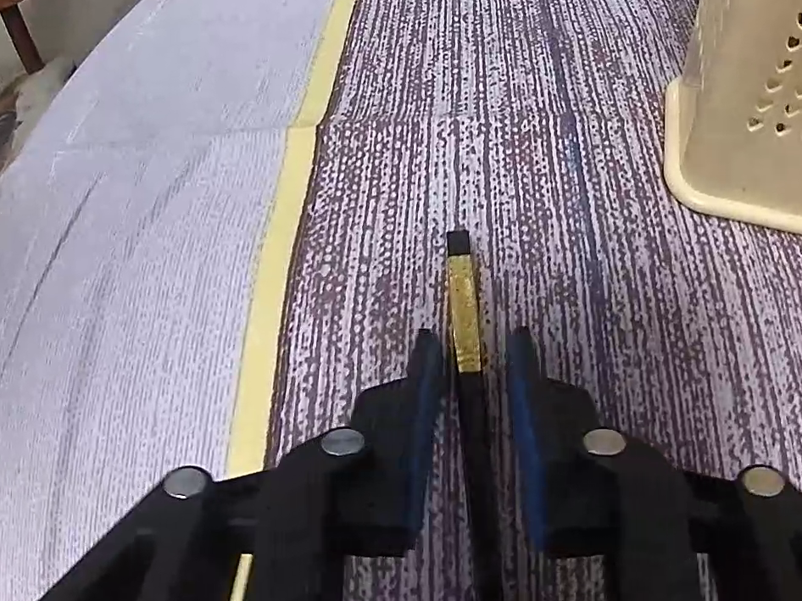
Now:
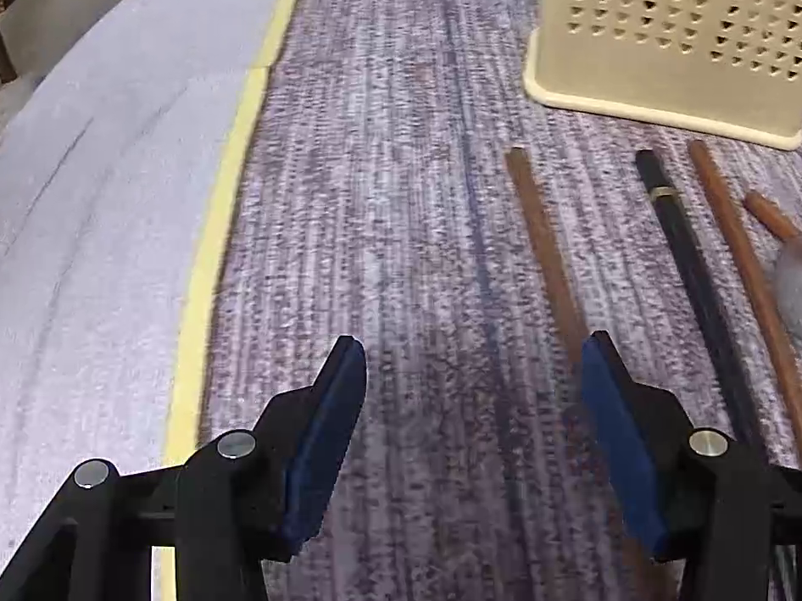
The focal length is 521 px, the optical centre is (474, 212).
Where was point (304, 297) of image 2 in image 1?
hidden
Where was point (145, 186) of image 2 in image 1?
[160, 306]
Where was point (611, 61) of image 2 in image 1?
[790, 167]
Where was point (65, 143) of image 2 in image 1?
[65, 217]
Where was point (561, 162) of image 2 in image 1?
[716, 307]
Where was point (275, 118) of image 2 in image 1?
[329, 213]
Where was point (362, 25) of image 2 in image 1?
[442, 59]
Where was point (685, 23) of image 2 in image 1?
out of view
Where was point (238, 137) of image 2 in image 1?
[277, 244]
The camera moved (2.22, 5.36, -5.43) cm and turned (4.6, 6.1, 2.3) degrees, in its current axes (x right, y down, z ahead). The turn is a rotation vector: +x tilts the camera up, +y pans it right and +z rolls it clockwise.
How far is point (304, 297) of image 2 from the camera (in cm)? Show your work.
In image 1: hidden, so can't triangulate
Depth by eye ≈ 15.1 cm
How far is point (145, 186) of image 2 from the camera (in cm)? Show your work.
In image 1: (160, 306)
Lens distortion: too large to triangulate
Depth by eye ≈ 17.7 cm
